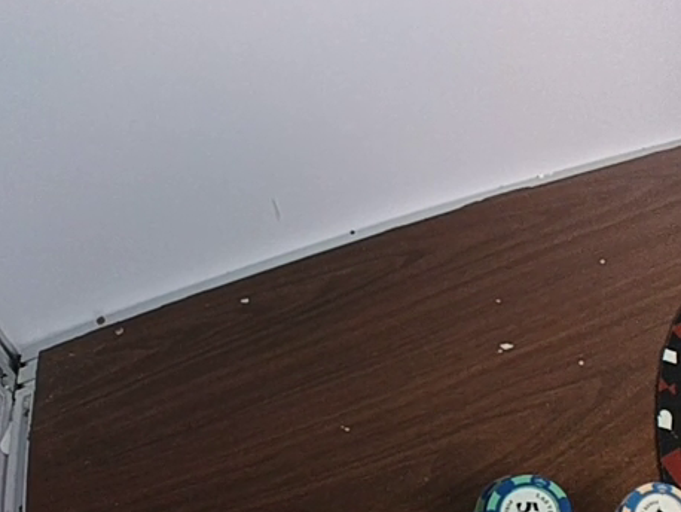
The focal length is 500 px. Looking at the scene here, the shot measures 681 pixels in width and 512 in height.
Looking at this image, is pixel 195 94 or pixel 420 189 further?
pixel 420 189

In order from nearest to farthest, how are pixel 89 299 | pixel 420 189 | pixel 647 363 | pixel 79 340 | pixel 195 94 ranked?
pixel 647 363
pixel 195 94
pixel 79 340
pixel 89 299
pixel 420 189

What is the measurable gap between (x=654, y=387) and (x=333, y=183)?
323mm

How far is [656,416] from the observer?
266 millimetres

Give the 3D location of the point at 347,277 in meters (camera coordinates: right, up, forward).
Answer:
(0.006, -0.018, 0.422)

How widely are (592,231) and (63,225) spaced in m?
0.479

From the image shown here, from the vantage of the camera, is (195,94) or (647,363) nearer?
(647,363)

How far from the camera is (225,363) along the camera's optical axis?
360 mm

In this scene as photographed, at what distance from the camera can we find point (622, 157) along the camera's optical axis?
54.7cm

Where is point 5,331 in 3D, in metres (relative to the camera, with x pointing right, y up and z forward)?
(-0.333, -0.067, 0.418)

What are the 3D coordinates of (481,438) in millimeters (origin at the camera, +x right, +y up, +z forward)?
(86, -109, 281)

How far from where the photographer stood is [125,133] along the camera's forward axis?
1.227ft

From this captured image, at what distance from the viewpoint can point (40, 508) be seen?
26.9cm

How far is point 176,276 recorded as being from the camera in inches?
18.14

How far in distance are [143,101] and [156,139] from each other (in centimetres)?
3.4

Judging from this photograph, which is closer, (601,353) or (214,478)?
(214,478)

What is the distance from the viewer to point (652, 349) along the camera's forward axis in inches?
12.28

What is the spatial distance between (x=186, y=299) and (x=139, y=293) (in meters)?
0.063

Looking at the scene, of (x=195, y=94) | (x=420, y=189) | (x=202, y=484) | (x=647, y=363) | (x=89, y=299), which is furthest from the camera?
(x=420, y=189)

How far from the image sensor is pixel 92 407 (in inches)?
13.39

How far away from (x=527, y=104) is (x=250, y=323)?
35.5cm

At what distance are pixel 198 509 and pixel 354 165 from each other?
32.3 cm

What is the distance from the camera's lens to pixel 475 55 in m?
0.439
